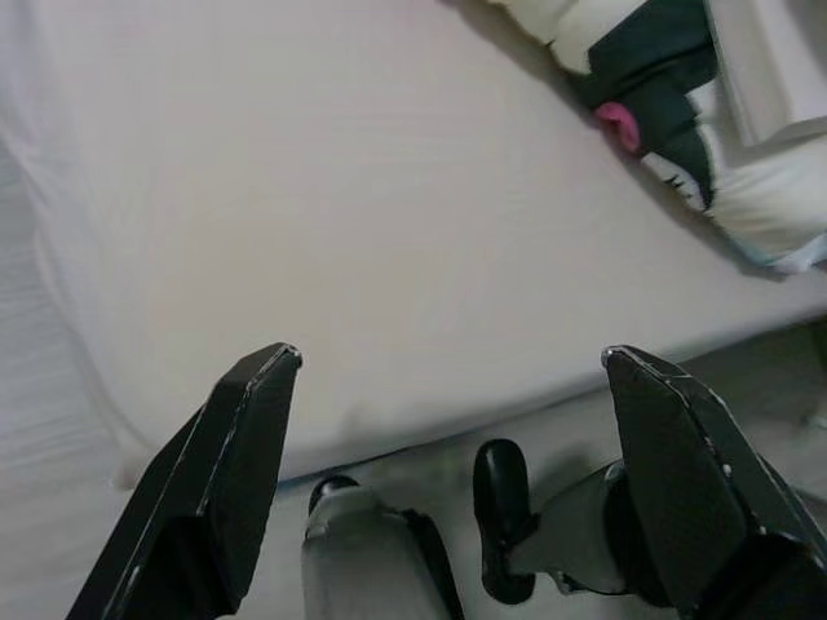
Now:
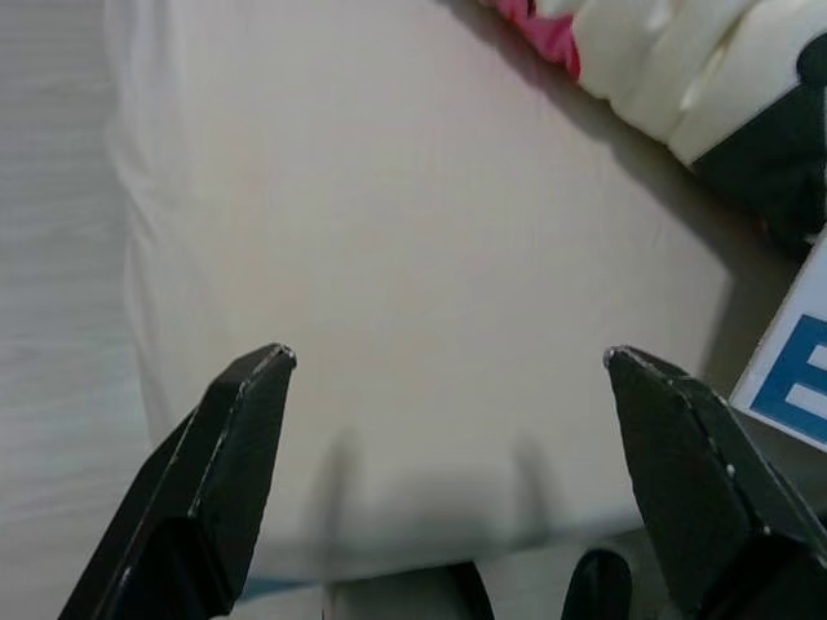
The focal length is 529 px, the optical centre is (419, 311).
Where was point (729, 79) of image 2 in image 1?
out of view
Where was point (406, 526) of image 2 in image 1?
hidden
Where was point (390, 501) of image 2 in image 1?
hidden
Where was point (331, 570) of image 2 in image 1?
hidden
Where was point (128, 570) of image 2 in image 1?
on the gripper
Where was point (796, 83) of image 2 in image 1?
out of view
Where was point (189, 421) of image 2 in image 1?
on the gripper
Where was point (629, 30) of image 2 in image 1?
out of view
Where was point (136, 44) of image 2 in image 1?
out of view
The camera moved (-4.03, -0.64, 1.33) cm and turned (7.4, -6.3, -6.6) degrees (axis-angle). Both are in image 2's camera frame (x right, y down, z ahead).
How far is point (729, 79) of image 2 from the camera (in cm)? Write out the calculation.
Match in image 1: out of view, so can't triangulate
Depth ≈ 22.0 cm
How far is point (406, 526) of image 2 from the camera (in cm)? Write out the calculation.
Match in image 1: hidden, so can't triangulate
Depth ≈ 22.3 cm
